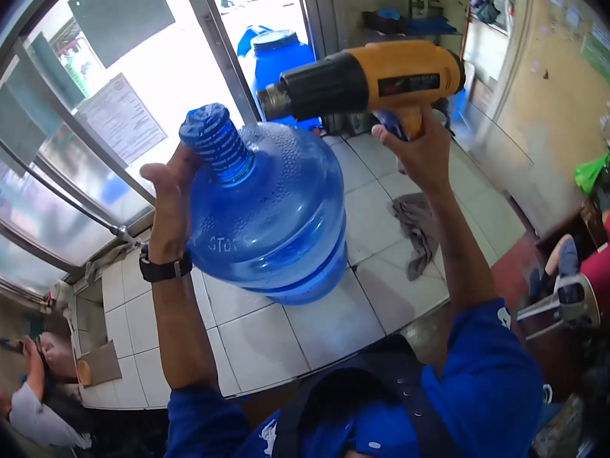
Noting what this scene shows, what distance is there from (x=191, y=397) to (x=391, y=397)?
0.26 metres

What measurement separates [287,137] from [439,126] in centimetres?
20.6

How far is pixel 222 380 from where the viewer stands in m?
0.51

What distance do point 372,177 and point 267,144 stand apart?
0.49 meters

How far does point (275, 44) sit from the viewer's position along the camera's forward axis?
0.46 metres

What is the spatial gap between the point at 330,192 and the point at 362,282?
35.6 centimetres

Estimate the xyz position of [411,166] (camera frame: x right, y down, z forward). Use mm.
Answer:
(135, -79, 268)

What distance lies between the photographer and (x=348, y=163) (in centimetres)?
73.0

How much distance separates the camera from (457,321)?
30.4 cm

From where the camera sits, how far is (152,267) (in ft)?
0.73

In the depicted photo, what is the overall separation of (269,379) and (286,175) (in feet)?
1.68

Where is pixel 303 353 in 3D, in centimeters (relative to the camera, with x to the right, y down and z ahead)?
(-0.5, 30.6, 52.0)

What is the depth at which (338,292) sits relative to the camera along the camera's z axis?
570 millimetres

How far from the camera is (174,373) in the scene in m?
0.24

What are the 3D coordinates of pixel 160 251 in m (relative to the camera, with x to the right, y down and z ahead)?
(-0.156, 0.025, 0.218)

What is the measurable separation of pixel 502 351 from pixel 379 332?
13.90 inches

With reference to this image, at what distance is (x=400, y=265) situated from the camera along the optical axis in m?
0.56

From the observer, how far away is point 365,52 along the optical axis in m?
0.18
